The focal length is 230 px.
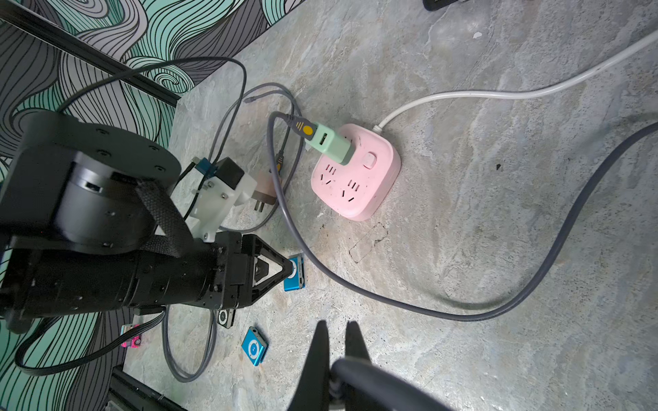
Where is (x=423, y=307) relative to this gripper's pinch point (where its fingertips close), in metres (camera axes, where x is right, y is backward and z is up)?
(0.088, -0.137, -0.047)

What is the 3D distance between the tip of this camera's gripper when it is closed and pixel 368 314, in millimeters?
180

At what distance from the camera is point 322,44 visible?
16.25 inches

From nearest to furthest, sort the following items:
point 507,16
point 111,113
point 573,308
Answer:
1. point 573,308
2. point 507,16
3. point 111,113

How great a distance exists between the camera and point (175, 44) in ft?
1.97

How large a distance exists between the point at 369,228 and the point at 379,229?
1.2 cm

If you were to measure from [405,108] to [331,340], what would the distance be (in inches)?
10.97

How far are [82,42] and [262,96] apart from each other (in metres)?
0.53

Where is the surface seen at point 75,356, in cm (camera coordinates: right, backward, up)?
(-59.5, -53.1, -32.7)

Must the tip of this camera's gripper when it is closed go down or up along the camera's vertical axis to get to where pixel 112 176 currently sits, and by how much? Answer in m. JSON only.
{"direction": "up", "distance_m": 0.065}

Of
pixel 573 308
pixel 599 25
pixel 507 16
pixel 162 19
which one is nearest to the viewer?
pixel 573 308

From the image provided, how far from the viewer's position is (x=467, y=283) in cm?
21.7

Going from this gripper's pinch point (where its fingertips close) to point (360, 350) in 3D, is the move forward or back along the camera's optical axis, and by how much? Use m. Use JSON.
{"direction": "back", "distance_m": 0.019}

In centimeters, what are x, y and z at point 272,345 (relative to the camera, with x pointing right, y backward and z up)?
(-8.5, -31.7, -18.1)

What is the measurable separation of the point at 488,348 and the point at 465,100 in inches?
9.09

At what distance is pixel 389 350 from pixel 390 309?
38 mm

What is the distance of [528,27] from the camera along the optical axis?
0.787 feet

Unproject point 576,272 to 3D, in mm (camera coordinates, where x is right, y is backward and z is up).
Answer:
(189, -181, -51)

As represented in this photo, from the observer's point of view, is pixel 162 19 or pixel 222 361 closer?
pixel 222 361

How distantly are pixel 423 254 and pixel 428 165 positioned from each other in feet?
0.31

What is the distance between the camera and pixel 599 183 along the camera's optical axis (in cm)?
18.6

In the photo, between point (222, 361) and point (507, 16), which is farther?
point (222, 361)

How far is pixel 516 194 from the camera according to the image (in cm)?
21.3

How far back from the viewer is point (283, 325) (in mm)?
316

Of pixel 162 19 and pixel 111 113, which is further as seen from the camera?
pixel 111 113

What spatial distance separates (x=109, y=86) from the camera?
2.042 ft

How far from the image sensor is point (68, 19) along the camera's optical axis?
1.749 ft
